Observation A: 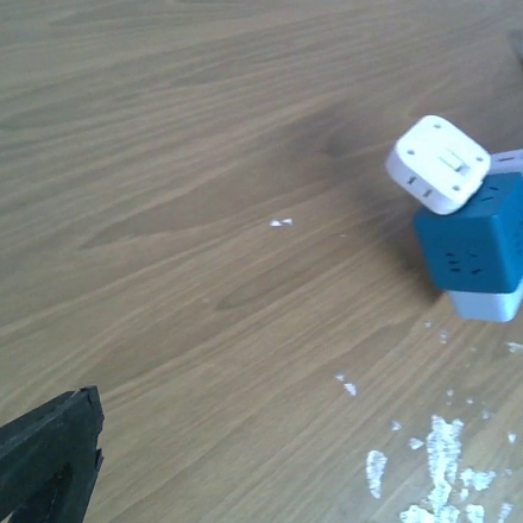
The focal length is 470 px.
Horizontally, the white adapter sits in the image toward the right.
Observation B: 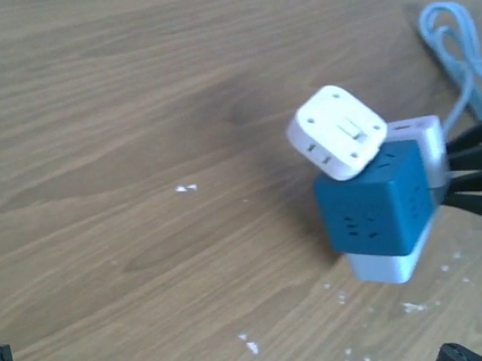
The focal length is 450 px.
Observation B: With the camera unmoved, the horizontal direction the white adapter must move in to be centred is left.
